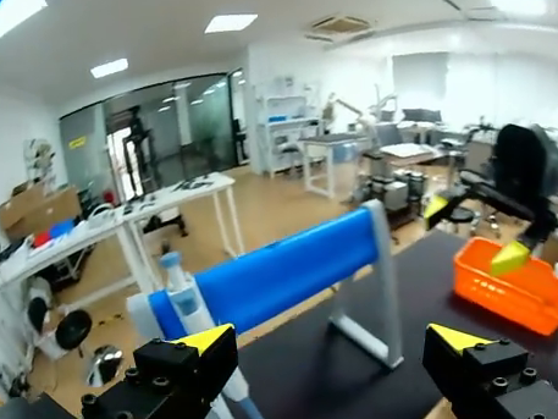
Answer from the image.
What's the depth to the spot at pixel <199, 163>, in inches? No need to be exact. ~224 in
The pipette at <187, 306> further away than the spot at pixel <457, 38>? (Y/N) N
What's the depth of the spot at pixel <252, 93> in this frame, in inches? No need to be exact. ~179 in
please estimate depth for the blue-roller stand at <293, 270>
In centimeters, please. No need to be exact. ~26 cm
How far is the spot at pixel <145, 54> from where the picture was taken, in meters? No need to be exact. ~3.36 m
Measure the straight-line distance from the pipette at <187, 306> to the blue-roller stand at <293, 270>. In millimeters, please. ~117 mm
